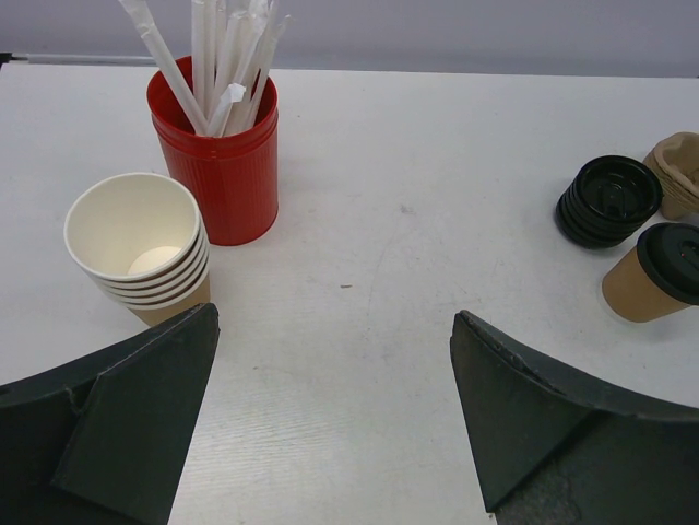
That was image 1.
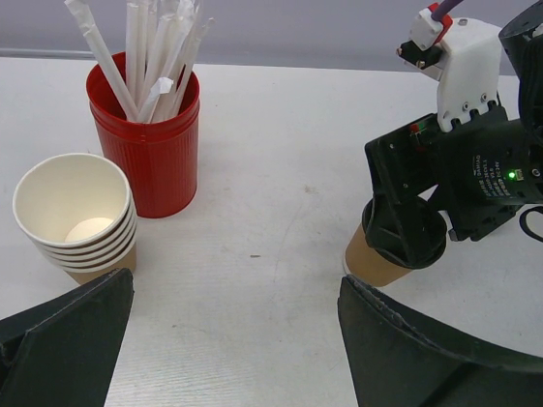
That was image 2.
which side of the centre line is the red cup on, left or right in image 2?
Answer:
left
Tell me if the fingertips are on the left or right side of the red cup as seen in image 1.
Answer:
right
